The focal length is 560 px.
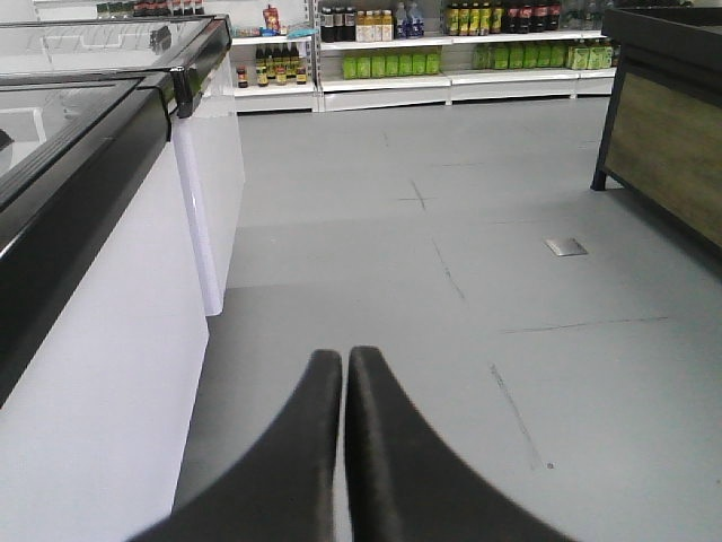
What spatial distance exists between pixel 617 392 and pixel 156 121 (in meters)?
1.266

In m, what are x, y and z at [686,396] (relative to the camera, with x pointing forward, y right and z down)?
(1.401, 0.840, 0.374)

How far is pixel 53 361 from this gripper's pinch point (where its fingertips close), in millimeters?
414

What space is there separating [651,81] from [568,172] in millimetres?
712

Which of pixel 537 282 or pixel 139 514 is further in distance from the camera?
pixel 537 282

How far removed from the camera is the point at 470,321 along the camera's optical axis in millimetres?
1704

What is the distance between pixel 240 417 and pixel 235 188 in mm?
636

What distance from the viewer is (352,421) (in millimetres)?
102

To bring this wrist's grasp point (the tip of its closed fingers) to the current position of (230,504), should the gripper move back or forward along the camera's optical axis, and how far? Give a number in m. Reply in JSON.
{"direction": "back", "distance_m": 0.056}

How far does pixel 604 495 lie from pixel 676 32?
1493 millimetres

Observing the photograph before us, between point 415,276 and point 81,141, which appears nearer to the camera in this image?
point 81,141

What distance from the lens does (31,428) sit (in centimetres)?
41.1

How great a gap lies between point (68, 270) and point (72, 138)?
202 mm

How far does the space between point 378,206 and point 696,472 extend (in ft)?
5.124

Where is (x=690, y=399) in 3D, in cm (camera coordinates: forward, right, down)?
(139.7, 84.9, 37.8)

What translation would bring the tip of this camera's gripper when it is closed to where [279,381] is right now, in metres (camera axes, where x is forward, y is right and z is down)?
(1.374, -0.184, 0.329)

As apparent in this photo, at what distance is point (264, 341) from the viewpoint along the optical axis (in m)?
1.647

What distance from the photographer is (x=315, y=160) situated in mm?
3025

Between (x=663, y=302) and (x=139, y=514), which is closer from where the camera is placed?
(x=139, y=514)

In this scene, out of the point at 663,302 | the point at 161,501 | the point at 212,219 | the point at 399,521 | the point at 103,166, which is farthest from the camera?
the point at 663,302

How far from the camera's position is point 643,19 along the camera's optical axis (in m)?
2.012

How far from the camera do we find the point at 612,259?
2.011 metres

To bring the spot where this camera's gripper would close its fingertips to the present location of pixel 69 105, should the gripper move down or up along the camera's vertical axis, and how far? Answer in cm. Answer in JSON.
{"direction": "up", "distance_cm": 22.5}

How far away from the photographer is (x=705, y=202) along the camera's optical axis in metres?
1.874

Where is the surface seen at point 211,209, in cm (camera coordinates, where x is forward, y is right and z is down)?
(115.9, -28.3, -7.7)

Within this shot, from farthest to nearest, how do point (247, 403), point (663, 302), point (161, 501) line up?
point (663, 302), point (247, 403), point (161, 501)

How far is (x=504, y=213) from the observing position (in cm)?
237.3
